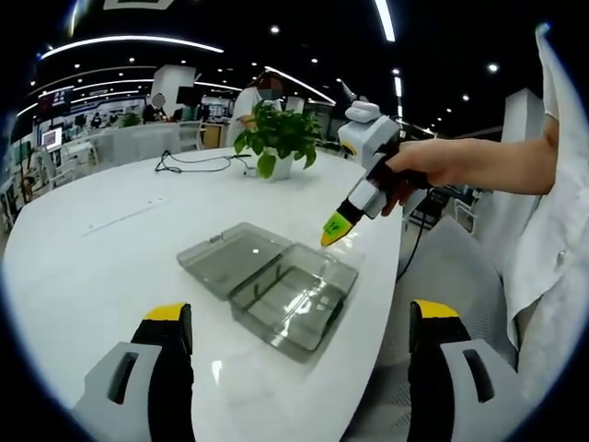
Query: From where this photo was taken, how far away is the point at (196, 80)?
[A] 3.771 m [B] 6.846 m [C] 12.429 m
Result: A
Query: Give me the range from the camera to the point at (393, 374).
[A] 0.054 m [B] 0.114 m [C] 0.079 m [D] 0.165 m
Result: D
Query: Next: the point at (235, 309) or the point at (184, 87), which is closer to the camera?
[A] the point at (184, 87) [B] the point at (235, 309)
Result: B
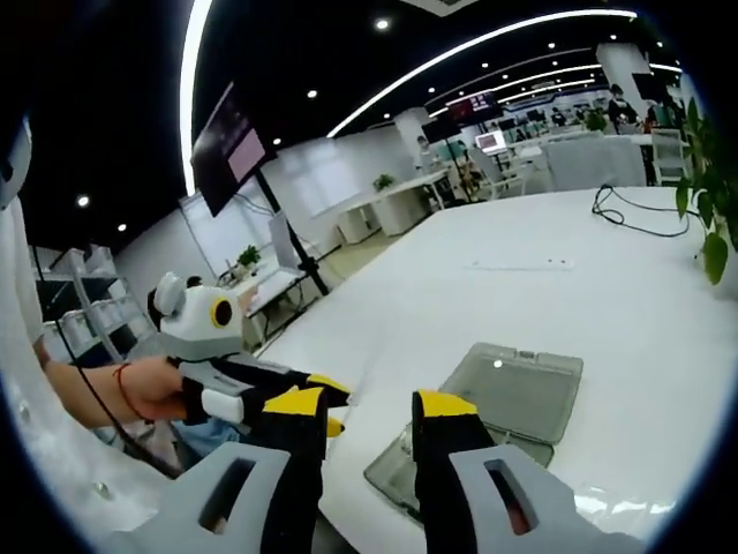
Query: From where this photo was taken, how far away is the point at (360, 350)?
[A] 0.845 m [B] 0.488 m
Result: B
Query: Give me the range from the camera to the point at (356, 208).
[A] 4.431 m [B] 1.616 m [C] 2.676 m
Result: A
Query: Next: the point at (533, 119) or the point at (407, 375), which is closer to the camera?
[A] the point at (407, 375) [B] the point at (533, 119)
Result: A
